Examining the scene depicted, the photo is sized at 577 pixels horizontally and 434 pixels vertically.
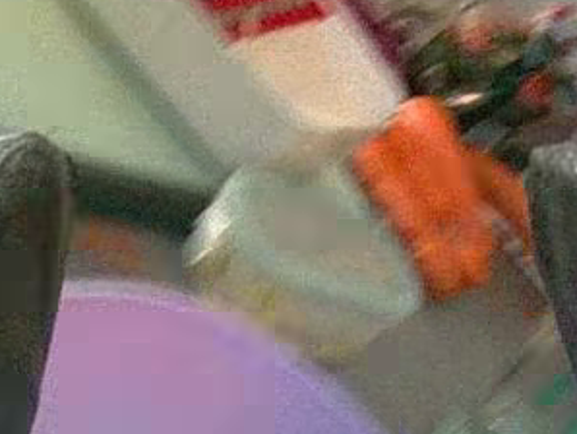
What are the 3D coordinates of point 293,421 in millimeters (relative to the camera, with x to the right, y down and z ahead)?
(1, 54, 214)

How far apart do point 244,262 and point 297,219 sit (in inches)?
1.37

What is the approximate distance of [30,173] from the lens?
84 mm

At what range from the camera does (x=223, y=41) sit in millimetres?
351

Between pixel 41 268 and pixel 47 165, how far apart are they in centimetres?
1.2

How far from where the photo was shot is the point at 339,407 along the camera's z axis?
0.21 metres

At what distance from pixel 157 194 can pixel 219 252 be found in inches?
1.39

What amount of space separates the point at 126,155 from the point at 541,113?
383 millimetres

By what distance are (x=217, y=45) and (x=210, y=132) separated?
4.1cm

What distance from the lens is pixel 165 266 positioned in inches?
12.61

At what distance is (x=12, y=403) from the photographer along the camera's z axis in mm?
78

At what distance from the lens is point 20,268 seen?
78 mm

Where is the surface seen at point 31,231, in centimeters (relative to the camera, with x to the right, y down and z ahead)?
(-2.7, 0.1, 8.2)

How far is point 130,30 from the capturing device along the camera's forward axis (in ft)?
1.27

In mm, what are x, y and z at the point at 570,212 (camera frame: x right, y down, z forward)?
(32, -1, 91)

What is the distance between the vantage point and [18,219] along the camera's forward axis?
7.8 cm

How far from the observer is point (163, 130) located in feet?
1.17
